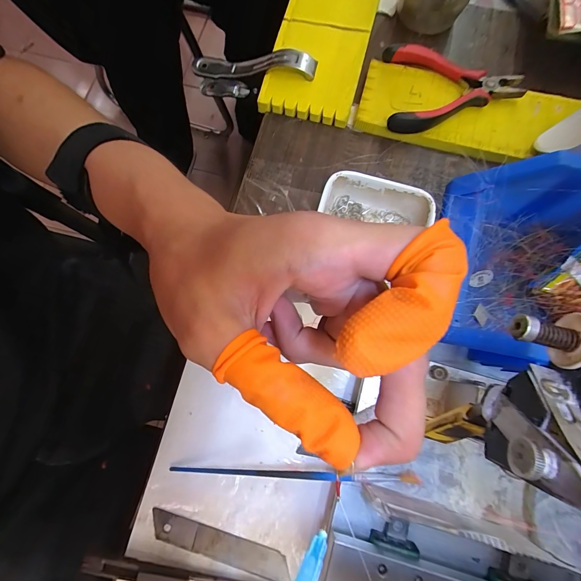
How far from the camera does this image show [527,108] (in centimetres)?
25.8

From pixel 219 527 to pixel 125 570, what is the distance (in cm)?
6.2

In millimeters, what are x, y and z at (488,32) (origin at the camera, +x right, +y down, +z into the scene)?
(183, -239, 289)

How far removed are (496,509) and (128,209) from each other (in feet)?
0.887

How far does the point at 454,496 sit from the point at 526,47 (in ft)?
1.264

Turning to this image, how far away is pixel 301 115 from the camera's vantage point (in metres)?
0.269

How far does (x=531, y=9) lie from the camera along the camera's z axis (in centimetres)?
29.2

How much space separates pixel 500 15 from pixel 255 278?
38.3 cm

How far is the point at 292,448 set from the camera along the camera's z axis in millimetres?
222

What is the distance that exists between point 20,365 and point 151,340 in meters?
0.116

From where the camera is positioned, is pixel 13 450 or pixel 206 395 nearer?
pixel 206 395

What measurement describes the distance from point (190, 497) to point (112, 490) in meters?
0.182

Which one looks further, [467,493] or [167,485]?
[167,485]

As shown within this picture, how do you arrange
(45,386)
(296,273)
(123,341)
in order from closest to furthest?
(296,273) < (45,386) < (123,341)

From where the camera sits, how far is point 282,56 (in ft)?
0.857

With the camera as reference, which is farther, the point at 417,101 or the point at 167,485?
the point at 417,101

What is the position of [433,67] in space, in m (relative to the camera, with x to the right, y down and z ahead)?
(0.122, -0.190, 0.265)

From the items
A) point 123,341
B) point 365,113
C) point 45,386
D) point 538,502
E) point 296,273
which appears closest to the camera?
point 296,273

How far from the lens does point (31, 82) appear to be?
0.689ft

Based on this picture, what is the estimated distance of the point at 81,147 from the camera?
17.1 cm

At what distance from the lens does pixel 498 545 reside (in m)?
0.159

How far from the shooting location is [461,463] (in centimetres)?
19.6

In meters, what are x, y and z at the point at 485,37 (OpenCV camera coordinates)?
(0.181, -0.235, 0.290)
